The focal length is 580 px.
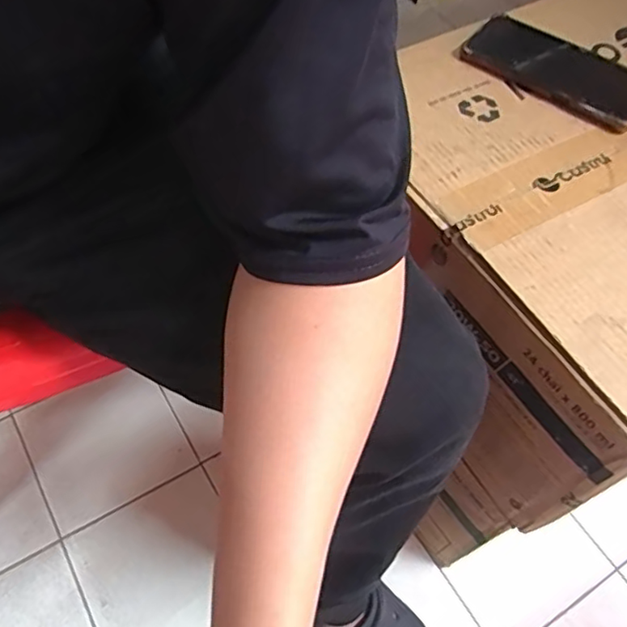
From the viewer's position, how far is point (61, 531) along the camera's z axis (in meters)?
0.742

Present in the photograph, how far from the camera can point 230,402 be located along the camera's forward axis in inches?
11.09

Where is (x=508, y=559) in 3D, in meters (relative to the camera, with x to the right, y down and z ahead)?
(0.253, 0.322, 0.759)

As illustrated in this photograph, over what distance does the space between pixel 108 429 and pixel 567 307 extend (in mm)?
651

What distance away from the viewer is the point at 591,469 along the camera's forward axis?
0.405 meters

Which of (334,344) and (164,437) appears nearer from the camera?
(334,344)

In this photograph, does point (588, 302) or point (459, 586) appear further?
point (459, 586)

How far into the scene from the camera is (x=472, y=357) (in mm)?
343

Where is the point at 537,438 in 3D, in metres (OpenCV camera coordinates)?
(0.169, 0.095, 0.444)

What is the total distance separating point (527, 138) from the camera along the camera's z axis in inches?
19.62

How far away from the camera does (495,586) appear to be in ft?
2.450

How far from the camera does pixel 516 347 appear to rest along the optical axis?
1.379 feet

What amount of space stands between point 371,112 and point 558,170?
0.291 metres

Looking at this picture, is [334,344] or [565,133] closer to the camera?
[334,344]

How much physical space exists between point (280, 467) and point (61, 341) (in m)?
0.280

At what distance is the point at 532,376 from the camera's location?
0.417 metres

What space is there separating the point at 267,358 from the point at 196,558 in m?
0.568

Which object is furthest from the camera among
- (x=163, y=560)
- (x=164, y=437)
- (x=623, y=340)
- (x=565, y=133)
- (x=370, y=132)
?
(x=164, y=437)

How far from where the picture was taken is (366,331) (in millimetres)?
274

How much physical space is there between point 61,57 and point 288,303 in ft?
0.438

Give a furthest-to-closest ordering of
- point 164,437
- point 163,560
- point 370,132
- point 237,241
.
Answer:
point 164,437, point 163,560, point 237,241, point 370,132

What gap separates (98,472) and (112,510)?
5.8 centimetres

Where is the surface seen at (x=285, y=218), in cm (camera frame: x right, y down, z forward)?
(-1.3, -4.1, 25.5)
